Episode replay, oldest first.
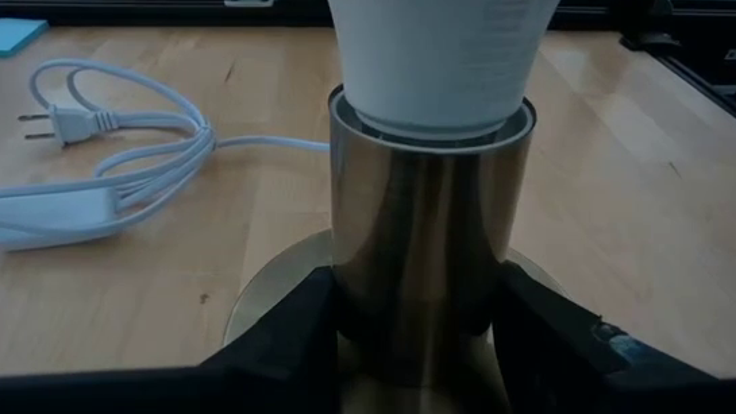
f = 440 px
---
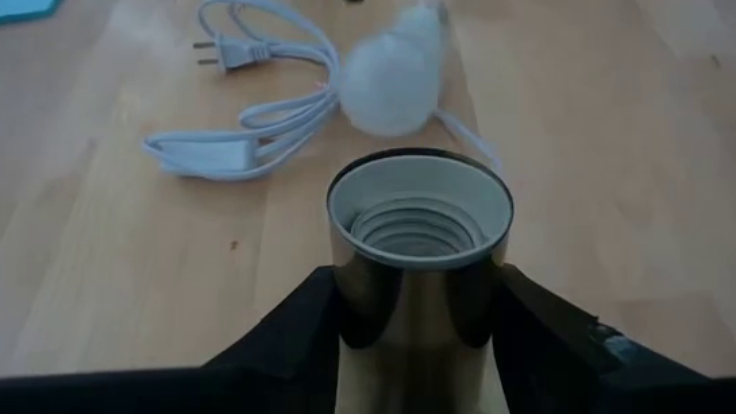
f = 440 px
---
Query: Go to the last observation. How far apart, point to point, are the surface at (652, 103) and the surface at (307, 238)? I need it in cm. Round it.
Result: 22 cm
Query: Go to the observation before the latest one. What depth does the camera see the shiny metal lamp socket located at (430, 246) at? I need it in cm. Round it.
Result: 8 cm
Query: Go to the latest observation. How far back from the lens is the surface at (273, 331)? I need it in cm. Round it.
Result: 7 cm
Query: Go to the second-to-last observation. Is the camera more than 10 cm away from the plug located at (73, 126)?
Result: Yes
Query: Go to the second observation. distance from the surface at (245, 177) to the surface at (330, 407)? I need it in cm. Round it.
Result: 20 cm
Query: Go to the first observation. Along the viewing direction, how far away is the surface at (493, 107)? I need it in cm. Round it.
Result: 7 cm
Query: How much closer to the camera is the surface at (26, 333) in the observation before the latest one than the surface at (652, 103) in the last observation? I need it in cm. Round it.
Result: 7 cm
